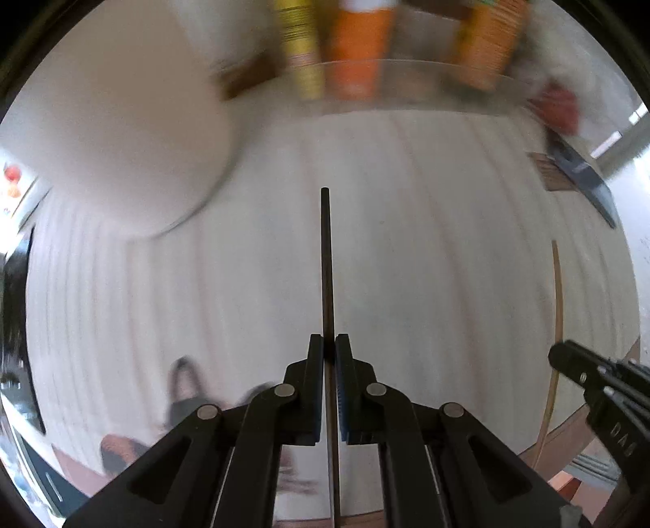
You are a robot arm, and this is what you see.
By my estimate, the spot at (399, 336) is 17.3 cm from the camera.
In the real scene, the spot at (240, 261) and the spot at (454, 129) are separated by 25.2 cm, point to point.
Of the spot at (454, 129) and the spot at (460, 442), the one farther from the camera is the spot at (454, 129).
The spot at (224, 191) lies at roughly 20.1 cm from the camera.
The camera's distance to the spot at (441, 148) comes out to 20.3 cm.
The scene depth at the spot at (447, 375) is 16.5 cm.
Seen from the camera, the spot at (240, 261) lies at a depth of 18.8 cm.
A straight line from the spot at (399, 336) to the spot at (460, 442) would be 12.4 cm long.
